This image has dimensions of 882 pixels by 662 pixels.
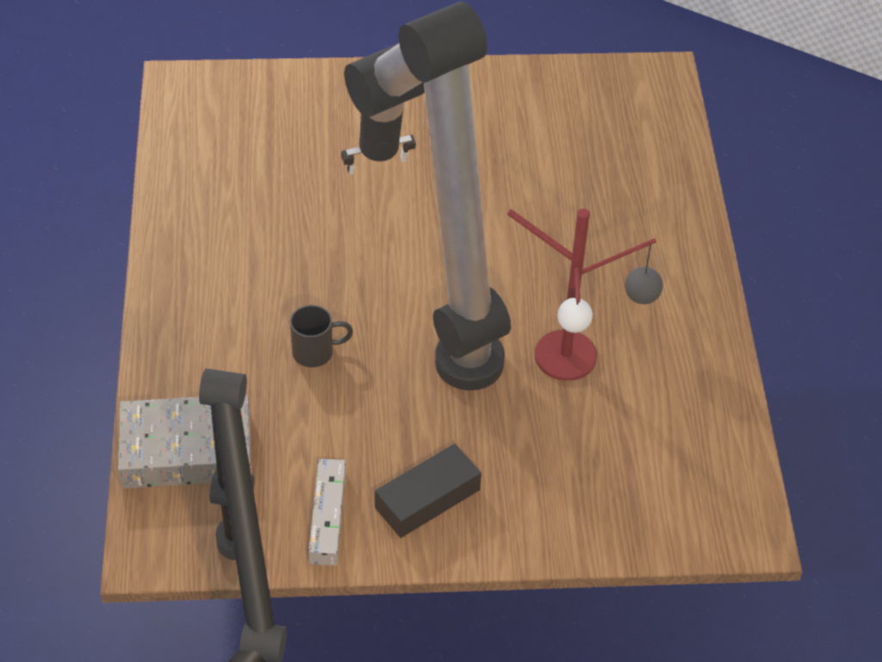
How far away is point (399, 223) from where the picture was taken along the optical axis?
334.2 cm

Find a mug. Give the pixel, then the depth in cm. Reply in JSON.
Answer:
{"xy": [314, 335], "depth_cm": 305.4}

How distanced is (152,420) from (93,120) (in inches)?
71.44

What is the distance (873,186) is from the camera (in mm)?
4500

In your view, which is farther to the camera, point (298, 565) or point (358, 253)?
point (358, 253)

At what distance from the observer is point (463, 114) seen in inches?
107.38

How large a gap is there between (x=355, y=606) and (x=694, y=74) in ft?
4.297

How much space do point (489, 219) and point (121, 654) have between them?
1176mm

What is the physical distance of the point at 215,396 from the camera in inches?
100.78

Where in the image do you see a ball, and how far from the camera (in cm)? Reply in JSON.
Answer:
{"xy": [574, 315], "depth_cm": 286.2}

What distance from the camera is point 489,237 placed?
3325mm

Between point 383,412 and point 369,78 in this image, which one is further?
point 383,412

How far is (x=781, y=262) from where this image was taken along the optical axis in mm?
4328

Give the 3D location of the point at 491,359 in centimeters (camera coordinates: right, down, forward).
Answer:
(8.9, 4.9, 309.4)

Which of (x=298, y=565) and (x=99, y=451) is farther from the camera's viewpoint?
(x=99, y=451)

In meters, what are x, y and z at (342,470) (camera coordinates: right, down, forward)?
(-0.164, 0.232, 2.933)

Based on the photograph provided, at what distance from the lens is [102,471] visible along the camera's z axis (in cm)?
388.9

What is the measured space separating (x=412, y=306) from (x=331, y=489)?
450 millimetres

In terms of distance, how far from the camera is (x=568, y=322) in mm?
2868
